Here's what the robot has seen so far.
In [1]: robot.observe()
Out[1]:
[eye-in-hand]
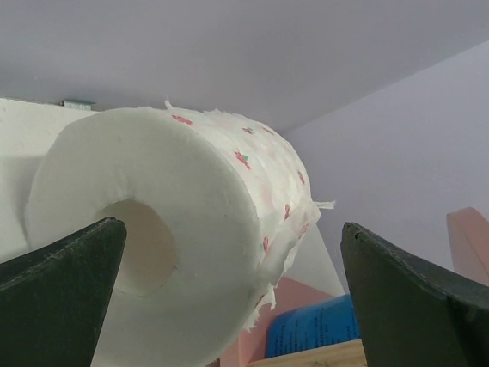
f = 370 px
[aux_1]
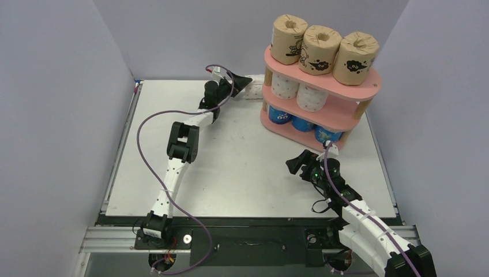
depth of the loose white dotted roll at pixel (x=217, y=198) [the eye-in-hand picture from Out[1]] approximately 12.4 cm
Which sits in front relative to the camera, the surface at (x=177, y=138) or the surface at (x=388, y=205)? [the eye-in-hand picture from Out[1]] the surface at (x=177, y=138)
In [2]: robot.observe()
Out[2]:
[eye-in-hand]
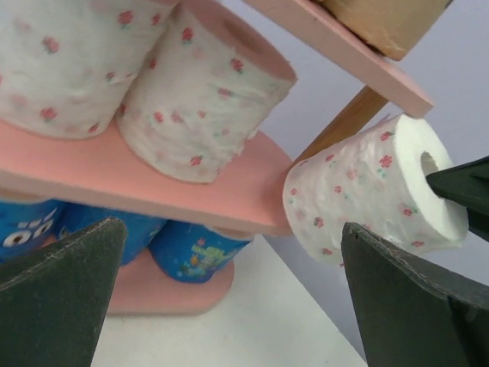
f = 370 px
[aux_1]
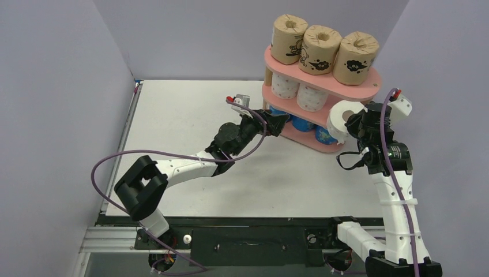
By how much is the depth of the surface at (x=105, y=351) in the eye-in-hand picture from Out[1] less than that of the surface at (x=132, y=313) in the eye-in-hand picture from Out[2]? 27.5 cm
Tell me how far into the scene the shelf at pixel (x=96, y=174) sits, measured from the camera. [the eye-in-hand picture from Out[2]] approximately 25.8 cm
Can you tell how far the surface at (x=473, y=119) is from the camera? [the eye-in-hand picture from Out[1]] approximately 63.6 cm
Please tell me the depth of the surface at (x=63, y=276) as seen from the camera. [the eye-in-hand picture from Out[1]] approximately 10.0 cm
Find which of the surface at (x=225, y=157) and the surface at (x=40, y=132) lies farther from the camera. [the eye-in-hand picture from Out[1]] the surface at (x=40, y=132)
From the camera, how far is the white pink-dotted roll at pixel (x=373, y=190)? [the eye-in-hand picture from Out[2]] approximately 27.4 cm
